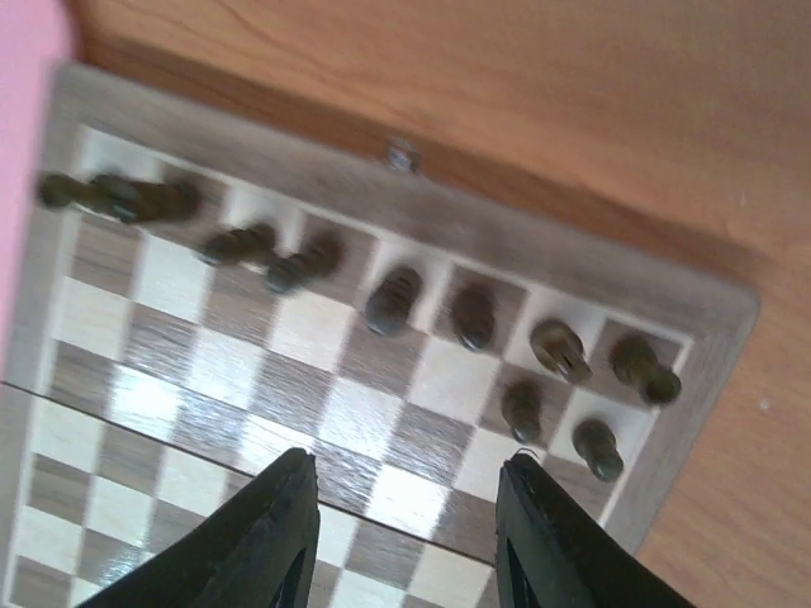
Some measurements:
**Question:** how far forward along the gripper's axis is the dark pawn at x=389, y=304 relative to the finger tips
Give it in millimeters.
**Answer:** 57

